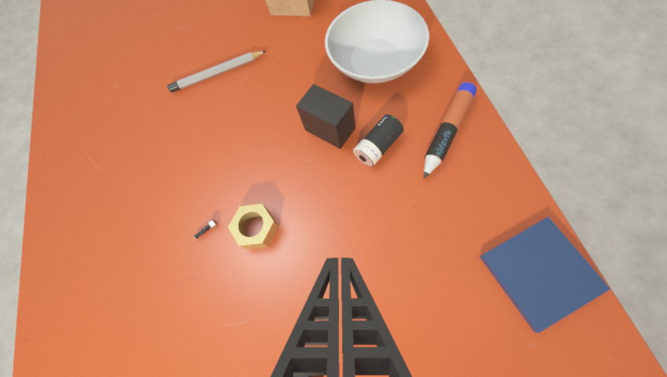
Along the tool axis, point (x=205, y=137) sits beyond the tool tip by 24.1 cm.
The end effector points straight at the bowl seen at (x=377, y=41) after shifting 4.7 cm right and 6.0 cm up.
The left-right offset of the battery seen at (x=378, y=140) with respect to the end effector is 4.0 cm right.
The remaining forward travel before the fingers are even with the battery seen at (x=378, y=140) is 18.8 cm.
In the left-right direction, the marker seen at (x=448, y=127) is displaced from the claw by 10.9 cm right.
